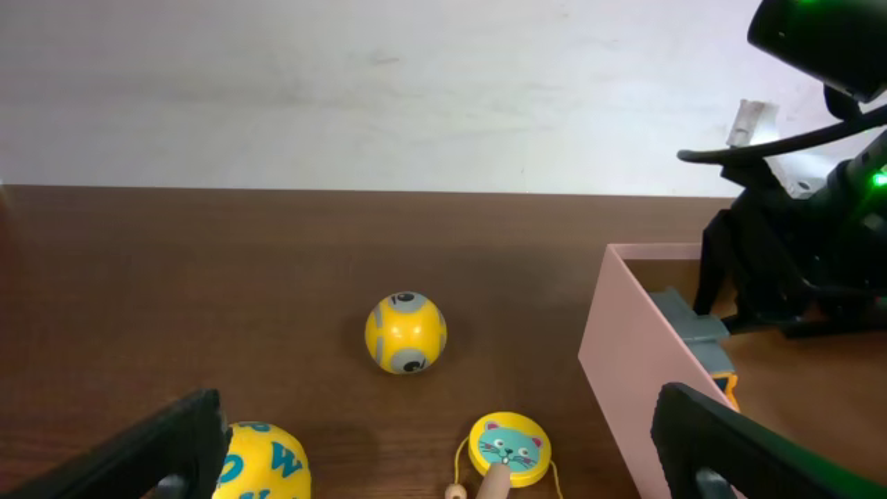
Operator check: the lettered ball at pixel (405,334) left or right of TCP? Left.
How much does the wrist need to advance for the fingertips to be even with the lettered ball at pixel (405,334)? Roughly is fine. 178 millimeters.
